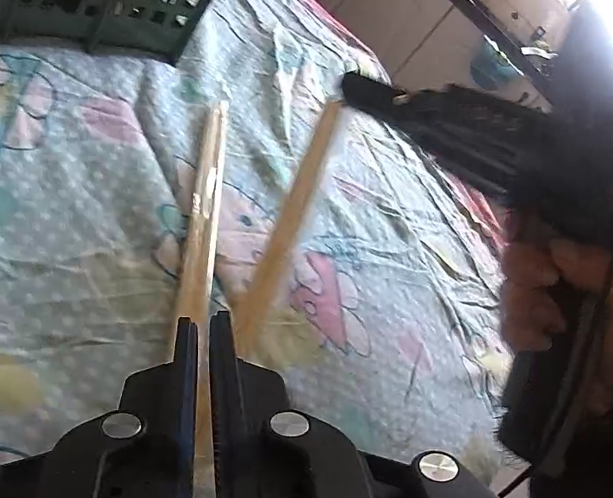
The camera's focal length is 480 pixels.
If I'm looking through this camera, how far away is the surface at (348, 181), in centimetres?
31.0 centimetres.
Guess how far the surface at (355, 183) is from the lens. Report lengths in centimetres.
31.6 centimetres.
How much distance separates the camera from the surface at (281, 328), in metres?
0.193 metres.
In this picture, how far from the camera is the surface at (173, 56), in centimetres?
25.9 centimetres.
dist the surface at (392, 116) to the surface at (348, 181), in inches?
3.2 inches.
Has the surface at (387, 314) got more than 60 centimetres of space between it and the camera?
Nope.
